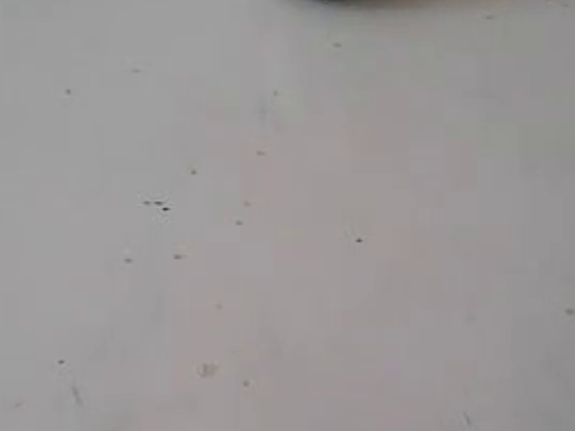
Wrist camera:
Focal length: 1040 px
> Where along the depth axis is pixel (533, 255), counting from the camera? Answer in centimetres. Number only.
27.3
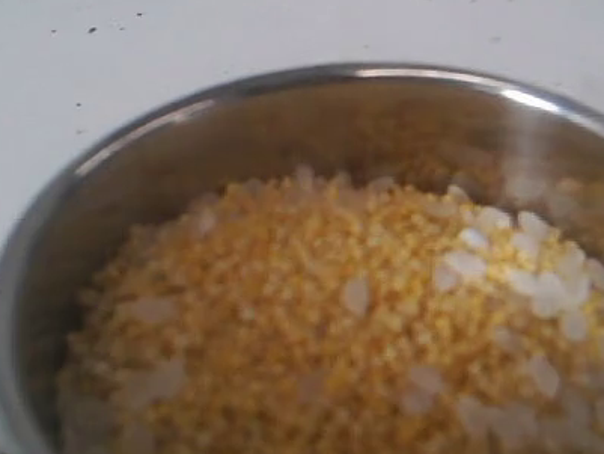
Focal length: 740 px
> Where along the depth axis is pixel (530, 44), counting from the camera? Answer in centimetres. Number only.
25.6
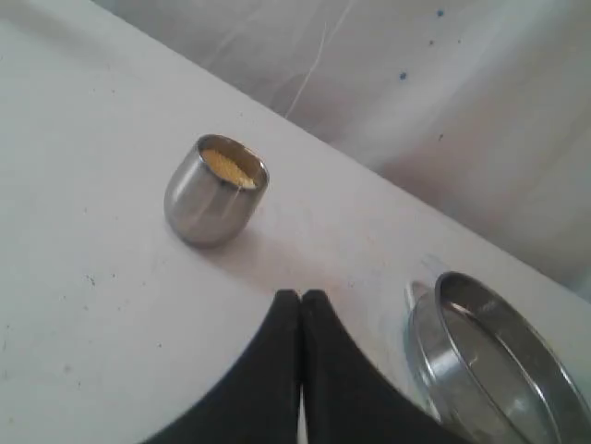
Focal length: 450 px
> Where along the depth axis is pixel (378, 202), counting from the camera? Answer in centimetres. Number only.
68.8
